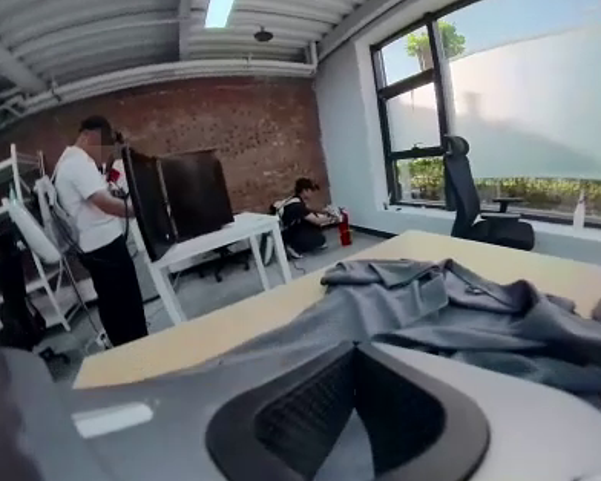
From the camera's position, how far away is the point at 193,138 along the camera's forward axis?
110.97 inches

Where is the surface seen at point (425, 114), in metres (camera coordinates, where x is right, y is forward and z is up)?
(1.299, 2.039, 1.397)

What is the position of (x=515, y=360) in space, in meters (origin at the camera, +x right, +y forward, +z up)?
(0.233, 0.172, -0.145)

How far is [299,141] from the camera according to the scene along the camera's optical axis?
3.372m

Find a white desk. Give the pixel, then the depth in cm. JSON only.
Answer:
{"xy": [197, 245], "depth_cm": 126.3}

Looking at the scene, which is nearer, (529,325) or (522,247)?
(529,325)

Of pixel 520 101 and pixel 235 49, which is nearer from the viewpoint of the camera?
pixel 520 101

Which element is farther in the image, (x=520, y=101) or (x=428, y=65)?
(x=428, y=65)

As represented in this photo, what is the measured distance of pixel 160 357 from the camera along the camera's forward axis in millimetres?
405

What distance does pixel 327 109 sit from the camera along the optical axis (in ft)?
10.328

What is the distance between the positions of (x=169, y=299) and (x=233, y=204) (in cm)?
212.7

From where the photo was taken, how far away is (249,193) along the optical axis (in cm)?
325.0

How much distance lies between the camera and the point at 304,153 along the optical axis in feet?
11.298

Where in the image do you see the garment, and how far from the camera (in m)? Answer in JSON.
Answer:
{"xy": [506, 311], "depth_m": 0.261}

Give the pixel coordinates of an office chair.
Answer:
(476, 213)

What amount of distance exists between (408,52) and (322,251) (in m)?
2.601

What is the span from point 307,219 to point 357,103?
160.0cm

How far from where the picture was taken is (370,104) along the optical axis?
8.147 ft

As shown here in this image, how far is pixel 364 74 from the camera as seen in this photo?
93.05 inches

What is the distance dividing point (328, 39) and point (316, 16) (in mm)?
460
